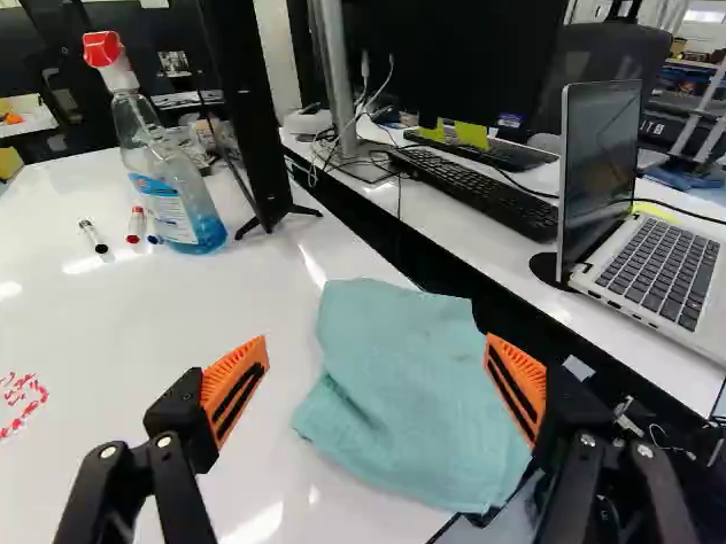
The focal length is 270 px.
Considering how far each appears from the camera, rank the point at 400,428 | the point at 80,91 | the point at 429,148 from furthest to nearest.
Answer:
the point at 80,91
the point at 429,148
the point at 400,428

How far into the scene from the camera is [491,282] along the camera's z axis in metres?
0.37

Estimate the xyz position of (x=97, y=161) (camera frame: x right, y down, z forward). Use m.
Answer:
(-0.752, -0.313, 0.797)

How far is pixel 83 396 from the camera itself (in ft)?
0.85

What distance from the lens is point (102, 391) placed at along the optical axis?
0.26 meters

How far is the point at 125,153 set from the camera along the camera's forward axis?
36.0cm

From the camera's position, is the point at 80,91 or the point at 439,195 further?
the point at 80,91

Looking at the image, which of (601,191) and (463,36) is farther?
(463,36)

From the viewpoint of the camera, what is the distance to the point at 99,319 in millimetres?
334

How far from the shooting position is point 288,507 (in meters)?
0.19

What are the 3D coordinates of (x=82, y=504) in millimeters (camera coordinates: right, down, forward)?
(-90, 74, 83)

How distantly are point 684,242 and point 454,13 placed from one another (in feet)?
1.68

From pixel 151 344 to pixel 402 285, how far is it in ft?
0.99

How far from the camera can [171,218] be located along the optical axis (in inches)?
15.55

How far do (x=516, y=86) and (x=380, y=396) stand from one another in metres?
0.49

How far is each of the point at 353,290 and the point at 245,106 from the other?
0.24 meters

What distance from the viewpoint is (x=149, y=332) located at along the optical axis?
31.8cm

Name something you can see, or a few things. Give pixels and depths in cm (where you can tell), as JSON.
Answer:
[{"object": "larger screen", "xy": [454, 53], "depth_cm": 47.3}, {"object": "monitor", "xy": [241, 100], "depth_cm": 31.1}, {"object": "black keyboard", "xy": [484, 185], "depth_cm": 54.4}, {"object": "green towel", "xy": [412, 393], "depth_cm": 21.7}, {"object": "open laptop", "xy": [655, 265], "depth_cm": 35.3}, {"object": "clear spray bottle", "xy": [165, 192]}]
